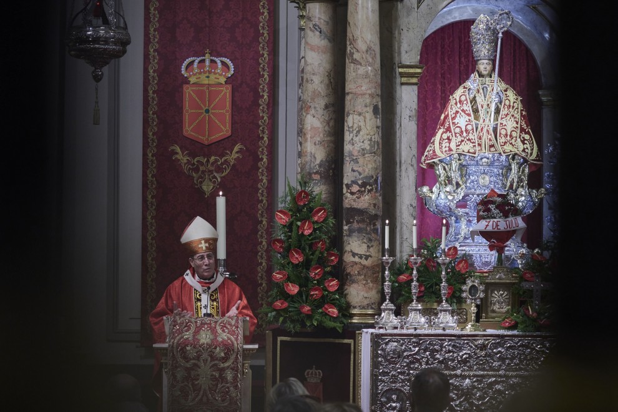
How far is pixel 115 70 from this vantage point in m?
16.4

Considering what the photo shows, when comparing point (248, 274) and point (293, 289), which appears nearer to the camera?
point (293, 289)

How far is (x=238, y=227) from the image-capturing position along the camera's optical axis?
1650 centimetres

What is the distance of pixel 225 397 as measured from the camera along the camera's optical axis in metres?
9.88

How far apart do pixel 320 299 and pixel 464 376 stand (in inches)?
90.0

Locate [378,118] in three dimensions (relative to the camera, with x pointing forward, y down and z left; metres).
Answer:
(13.45, -0.78, -0.62)

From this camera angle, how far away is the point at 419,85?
1650 cm

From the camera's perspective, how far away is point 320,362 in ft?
41.3

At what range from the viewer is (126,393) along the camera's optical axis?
487 centimetres

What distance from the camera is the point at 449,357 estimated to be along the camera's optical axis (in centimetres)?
1079

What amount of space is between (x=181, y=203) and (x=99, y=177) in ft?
3.04

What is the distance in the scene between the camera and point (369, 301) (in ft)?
42.9

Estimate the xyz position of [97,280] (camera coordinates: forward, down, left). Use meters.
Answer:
(16.34, 0.81, 2.28)

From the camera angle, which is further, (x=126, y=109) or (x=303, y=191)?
(x=126, y=109)

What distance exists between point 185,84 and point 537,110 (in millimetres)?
3816

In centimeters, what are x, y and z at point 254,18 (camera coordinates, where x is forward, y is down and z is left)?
(1650, -204, 60)

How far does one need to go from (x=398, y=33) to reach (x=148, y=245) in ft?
12.3

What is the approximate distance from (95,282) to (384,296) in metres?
4.07

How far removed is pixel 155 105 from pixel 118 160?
2.34ft

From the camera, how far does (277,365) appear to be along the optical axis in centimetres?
1273
